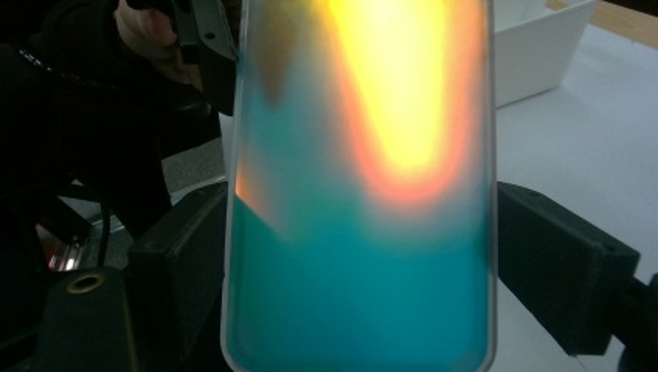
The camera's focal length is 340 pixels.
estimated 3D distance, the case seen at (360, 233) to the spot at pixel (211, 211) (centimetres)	3.5
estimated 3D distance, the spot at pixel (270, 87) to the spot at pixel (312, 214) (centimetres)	3.5
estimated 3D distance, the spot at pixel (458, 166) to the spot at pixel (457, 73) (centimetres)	2.4
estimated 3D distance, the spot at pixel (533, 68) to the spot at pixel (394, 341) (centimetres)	34.5
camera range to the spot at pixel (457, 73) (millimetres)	87
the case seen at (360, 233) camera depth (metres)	0.082
